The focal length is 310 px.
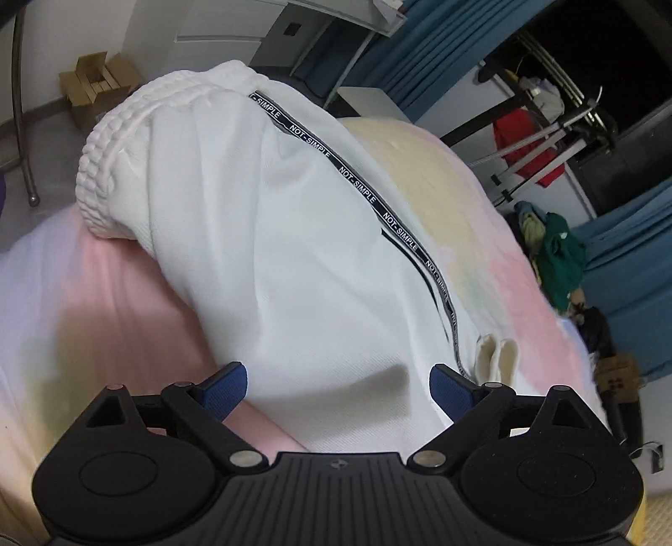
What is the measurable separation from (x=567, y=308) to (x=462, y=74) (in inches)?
53.51

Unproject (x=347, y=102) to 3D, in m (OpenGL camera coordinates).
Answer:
(0.023, 0.698, -1.008)

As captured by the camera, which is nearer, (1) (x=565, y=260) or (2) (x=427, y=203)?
(2) (x=427, y=203)

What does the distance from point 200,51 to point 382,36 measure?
117.7cm

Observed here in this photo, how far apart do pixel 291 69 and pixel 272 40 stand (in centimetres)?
35.6

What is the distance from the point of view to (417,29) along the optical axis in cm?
124.9

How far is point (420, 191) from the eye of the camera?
1.424 ft

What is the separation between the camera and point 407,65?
1.410 metres

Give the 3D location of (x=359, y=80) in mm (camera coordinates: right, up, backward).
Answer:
(113, 1274, -1584)

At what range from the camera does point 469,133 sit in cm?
88.4

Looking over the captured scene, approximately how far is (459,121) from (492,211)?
132.0 cm

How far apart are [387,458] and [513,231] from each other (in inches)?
63.79

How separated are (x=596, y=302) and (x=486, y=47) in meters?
1.640

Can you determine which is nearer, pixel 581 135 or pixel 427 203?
pixel 427 203

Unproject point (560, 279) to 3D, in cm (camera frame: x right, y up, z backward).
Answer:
(100.5, 6.1, -119.6)

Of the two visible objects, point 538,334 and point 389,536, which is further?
point 538,334

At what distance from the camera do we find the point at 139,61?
2.301 feet

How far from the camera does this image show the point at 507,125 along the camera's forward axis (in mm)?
1083

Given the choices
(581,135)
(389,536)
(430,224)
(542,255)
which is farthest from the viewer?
(542,255)

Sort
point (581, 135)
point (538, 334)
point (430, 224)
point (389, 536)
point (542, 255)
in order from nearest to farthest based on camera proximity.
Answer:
1. point (389, 536)
2. point (430, 224)
3. point (538, 334)
4. point (581, 135)
5. point (542, 255)

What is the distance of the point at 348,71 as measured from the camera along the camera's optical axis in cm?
148.4

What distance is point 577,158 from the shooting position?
4.505 feet

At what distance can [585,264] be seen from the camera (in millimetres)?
1345
